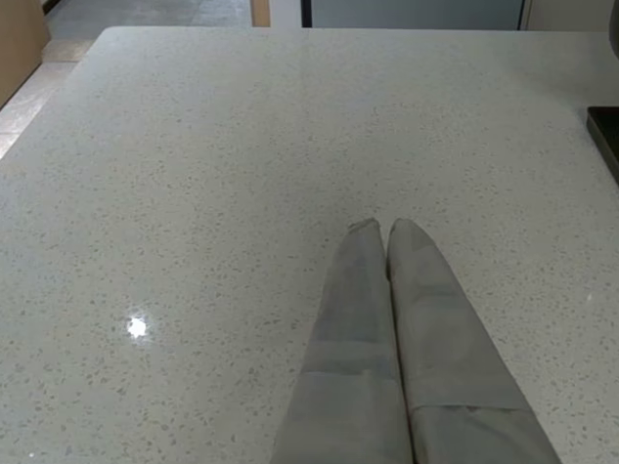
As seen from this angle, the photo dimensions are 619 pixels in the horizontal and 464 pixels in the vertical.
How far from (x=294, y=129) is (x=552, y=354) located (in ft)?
0.997

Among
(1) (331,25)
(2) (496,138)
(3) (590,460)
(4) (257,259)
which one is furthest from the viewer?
(1) (331,25)

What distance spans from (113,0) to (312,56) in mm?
2488

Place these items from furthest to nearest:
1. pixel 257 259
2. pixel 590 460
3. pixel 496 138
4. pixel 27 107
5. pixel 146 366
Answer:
pixel 27 107, pixel 496 138, pixel 257 259, pixel 146 366, pixel 590 460

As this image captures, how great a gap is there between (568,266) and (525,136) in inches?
6.45

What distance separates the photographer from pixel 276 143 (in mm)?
559

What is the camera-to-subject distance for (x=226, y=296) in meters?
0.420

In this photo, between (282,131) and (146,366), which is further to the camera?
(282,131)

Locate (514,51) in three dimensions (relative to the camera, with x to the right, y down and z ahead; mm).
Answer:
(216, -189, 676)

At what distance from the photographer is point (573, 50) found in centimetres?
67.3

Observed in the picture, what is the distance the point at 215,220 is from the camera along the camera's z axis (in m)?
0.482

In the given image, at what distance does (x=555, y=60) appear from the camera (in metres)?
0.659

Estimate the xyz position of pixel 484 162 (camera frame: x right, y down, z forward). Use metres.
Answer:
(0.144, -0.057, 0.525)

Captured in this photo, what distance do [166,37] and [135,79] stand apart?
0.314 feet

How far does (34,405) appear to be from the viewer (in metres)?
0.360

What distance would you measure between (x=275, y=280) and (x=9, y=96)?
2078 mm

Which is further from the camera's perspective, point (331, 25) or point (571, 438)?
point (331, 25)

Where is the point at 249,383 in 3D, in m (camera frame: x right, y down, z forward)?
(-0.035, 0.088, 0.365)

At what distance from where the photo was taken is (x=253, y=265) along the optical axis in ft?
1.452

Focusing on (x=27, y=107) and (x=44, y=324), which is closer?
(x=44, y=324)

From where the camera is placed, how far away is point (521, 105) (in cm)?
59.5

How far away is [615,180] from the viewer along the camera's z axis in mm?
502

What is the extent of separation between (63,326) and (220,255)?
114mm
